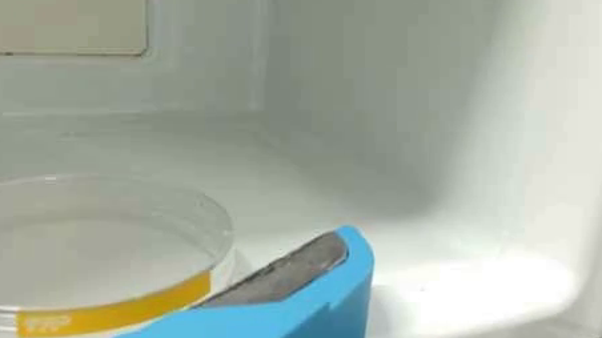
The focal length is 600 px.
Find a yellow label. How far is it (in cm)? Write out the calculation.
Location: (39, 324)
Edges: (18, 331), (209, 289)
Size in the image = sqrt((209 - 18)^2 + (331 - 289)^2) = 196 px
Real size: about 4.7 cm
Distance from the camera = focal length * real size / size in the image = 600 * 4.7 / 196 = 14.4 cm
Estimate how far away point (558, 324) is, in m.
0.186
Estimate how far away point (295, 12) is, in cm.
36.6
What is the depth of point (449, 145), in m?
0.243
